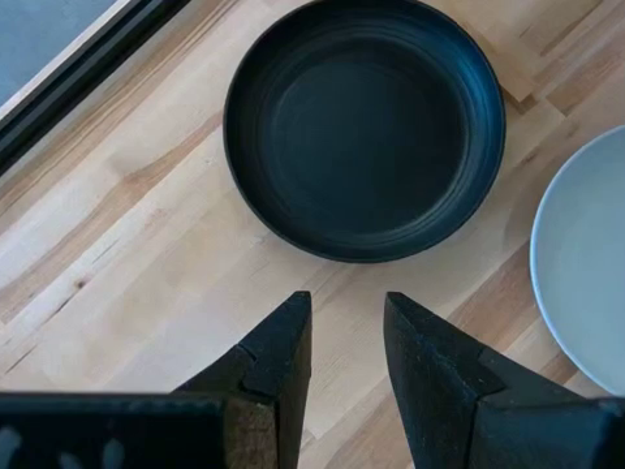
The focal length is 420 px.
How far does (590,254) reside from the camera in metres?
0.297

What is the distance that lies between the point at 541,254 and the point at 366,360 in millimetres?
141

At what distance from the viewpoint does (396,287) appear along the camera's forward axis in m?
0.307

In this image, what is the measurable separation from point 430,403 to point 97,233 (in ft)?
1.034

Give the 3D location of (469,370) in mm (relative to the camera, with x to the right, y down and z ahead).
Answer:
(25, 21, 66)

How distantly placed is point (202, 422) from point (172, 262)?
0.986 ft

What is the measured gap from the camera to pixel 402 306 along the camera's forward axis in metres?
0.095

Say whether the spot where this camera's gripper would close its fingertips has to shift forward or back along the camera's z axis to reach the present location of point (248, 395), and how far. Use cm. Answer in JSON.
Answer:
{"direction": "back", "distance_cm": 5.3}

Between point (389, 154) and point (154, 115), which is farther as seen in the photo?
point (154, 115)

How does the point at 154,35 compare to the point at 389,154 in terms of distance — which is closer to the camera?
the point at 389,154

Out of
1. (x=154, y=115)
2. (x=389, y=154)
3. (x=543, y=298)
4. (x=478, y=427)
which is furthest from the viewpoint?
(x=154, y=115)

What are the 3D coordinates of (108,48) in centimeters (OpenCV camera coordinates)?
(-15.7, -14.3, 32.4)

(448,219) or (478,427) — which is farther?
(448,219)

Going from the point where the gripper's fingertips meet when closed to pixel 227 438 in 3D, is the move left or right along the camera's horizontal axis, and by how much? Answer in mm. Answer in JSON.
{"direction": "left", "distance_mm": 18}

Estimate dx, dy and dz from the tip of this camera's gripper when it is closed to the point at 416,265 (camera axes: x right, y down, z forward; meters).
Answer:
(0.065, 0.002, 0.199)

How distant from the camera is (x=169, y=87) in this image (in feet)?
1.101

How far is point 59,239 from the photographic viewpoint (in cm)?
32.7

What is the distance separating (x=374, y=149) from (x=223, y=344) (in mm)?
183

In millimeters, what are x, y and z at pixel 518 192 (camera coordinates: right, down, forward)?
(152, -31, 310)

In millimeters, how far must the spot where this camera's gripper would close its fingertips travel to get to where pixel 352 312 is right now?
202

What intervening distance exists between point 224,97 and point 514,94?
22.1cm

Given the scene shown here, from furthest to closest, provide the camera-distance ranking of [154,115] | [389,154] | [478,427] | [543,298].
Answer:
[154,115] → [389,154] → [543,298] → [478,427]

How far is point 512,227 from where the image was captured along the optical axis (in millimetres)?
307

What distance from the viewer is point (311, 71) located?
0.322 meters

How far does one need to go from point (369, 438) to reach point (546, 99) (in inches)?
11.12

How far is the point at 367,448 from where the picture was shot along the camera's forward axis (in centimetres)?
29.5

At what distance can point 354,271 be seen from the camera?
0.310m
